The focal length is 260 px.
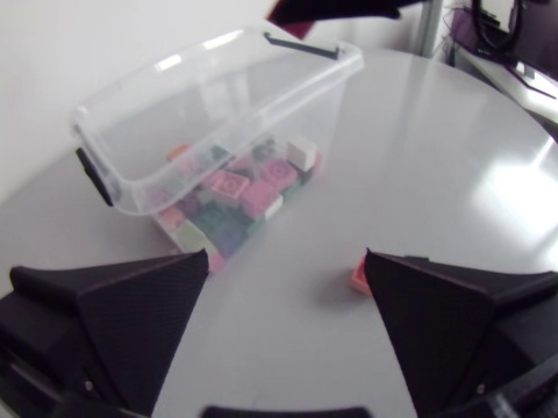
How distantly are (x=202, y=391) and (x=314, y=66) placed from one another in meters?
0.39

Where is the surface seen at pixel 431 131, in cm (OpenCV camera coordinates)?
(30.0, -14.7, 43.8)

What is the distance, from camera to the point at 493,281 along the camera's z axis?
0.153ft

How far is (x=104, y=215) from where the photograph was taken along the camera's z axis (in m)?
0.34

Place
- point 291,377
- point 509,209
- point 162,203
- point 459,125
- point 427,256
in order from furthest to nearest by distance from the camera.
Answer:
point 459,125 → point 509,209 → point 427,256 → point 291,377 → point 162,203

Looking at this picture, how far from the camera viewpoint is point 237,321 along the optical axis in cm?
25.2

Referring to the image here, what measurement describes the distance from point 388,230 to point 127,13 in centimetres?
59.9

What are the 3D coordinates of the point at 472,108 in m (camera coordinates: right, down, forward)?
(0.504, -0.252, 0.512)

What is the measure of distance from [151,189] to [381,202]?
0.966 feet

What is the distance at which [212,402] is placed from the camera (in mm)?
198

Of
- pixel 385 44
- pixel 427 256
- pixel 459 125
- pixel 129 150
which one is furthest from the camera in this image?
pixel 385 44

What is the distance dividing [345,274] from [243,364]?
5.70 inches

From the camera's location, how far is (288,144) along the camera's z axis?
0.802ft

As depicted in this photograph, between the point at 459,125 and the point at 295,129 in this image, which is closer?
the point at 295,129

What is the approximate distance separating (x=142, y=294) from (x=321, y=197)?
0.30 meters

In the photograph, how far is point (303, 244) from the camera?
306 mm

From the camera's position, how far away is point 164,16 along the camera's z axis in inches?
15.79

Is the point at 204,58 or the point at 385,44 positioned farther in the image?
the point at 385,44

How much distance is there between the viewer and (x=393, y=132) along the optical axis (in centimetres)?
43.3

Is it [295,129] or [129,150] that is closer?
[295,129]

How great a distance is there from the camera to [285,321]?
25.1cm

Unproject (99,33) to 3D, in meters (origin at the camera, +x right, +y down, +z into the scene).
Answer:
(-0.353, -0.329, 0.333)

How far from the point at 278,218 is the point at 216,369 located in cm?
19.2
